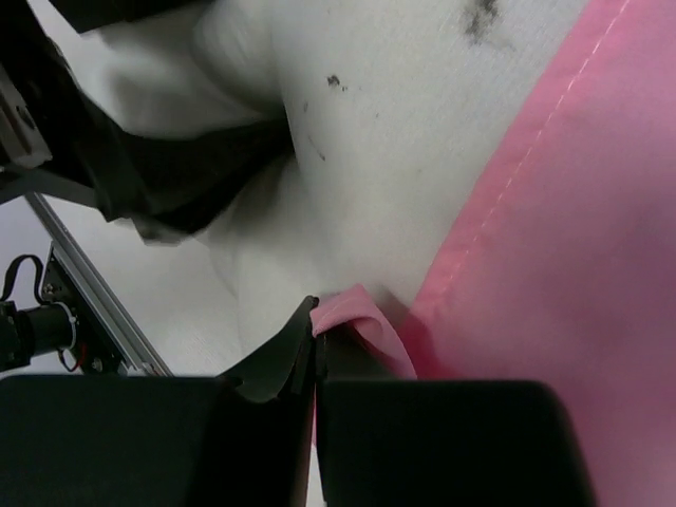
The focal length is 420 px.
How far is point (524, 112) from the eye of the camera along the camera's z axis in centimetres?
11.2

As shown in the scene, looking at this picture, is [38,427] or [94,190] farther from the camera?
[94,190]

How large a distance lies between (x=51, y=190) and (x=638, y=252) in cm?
18.2

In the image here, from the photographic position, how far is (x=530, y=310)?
0.409 ft

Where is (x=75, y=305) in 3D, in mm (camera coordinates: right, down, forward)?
(-356, 62, 554)

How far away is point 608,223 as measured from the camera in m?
0.111

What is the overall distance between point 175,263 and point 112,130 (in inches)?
11.84

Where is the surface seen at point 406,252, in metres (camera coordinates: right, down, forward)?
(0.022, -0.002, 0.132)

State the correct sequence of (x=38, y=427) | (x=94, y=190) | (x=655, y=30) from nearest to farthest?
(x=38, y=427)
(x=655, y=30)
(x=94, y=190)

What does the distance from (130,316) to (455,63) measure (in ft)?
1.594

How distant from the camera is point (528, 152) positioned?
11.5 centimetres

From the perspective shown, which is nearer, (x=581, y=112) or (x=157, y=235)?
(x=581, y=112)

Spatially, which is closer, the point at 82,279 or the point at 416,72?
the point at 416,72

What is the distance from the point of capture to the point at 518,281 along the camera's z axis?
12.5cm

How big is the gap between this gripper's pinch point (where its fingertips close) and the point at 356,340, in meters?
0.050

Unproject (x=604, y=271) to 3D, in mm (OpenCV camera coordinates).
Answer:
(74, 3, 114)

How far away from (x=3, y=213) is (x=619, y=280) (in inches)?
33.20

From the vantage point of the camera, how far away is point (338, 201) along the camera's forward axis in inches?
5.40

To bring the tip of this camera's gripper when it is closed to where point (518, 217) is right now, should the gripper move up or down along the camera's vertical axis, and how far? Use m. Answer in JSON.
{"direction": "up", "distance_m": 0.029}

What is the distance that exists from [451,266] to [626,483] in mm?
83

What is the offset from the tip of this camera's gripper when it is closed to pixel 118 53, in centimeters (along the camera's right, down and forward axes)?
(-9.3, -11.0, 3.5)

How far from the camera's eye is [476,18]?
4.24 inches

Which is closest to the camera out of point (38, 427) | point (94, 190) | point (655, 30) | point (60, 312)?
point (38, 427)

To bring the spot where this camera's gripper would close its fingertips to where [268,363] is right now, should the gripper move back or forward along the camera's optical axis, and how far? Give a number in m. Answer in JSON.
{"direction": "back", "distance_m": 0.064}

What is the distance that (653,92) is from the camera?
0.338ft

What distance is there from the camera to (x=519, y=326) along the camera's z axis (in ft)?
0.417

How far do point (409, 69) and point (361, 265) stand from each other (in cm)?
6.1
